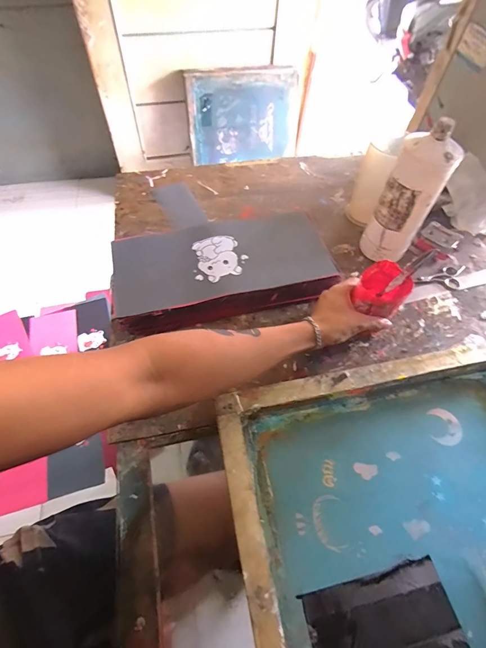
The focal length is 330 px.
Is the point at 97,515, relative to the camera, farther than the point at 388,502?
Yes

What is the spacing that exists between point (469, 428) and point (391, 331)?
17.3cm

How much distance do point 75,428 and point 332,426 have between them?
13.04 inches

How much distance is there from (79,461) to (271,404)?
0.900 metres

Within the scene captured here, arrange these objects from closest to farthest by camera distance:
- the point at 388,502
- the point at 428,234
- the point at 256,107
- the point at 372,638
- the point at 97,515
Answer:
1. the point at 372,638
2. the point at 388,502
3. the point at 97,515
4. the point at 428,234
5. the point at 256,107

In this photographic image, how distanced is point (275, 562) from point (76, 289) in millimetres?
1875

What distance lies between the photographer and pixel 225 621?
76.0 cm

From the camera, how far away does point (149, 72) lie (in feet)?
3.931

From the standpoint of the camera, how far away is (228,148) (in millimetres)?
1415

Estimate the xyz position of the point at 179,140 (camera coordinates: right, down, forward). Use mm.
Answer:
(-276, -799, 1455)

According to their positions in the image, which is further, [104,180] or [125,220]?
[104,180]

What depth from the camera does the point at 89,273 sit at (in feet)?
6.164

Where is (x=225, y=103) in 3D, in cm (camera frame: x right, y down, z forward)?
(-6.6, -85.2, 128.7)

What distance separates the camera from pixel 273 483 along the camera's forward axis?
41.8cm

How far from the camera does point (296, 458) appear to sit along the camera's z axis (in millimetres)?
435

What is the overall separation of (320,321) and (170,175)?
0.532m

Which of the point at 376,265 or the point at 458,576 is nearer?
the point at 458,576

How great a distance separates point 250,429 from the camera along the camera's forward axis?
0.452 m

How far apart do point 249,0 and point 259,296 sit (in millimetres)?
1196

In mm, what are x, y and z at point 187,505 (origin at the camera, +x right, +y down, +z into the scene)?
(-81, 262, 482)

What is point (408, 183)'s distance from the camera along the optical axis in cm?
49.5

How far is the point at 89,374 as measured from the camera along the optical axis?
0.833 feet

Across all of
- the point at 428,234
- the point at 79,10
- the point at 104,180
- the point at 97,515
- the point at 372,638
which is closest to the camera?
the point at 372,638
